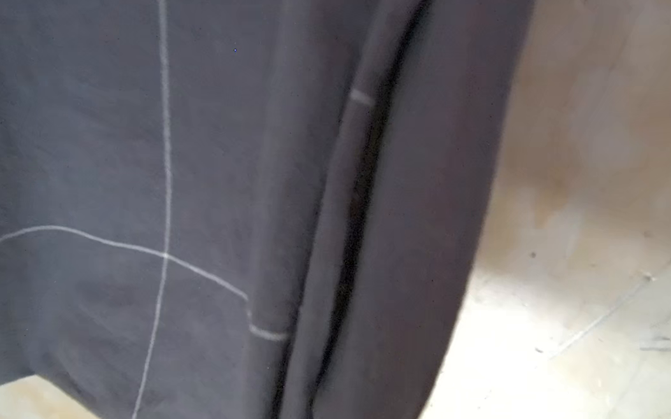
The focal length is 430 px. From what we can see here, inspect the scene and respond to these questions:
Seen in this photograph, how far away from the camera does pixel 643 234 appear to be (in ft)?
0.38

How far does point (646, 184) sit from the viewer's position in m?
0.11

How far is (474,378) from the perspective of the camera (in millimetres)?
136

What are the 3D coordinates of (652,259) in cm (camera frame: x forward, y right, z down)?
(11.5, 8.6, 1.3)

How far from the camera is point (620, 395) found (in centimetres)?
12.3

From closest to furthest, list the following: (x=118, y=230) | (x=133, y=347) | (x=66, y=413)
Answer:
1. (x=118, y=230)
2. (x=133, y=347)
3. (x=66, y=413)

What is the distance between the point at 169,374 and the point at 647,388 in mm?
159

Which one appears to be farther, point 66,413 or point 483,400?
point 66,413

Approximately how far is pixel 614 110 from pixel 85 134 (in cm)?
14.5

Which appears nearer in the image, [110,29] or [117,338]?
[110,29]

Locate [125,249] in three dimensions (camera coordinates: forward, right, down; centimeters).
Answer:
(13.9, -6.8, 1.2)

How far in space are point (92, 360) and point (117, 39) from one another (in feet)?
0.41

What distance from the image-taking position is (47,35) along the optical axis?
120 millimetres

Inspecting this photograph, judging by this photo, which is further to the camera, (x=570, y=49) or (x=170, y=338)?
(x=170, y=338)

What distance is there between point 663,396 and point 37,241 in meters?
0.21

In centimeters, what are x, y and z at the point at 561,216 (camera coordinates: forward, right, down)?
(12.0, 6.4, 0.2)

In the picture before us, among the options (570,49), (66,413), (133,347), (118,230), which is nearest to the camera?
(570,49)

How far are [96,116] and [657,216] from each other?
0.15 metres

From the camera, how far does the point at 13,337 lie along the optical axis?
18.1 centimetres

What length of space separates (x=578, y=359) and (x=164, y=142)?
0.13 m

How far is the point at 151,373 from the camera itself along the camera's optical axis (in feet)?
0.53

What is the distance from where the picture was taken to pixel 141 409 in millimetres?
175

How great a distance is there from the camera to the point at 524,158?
0.12 metres
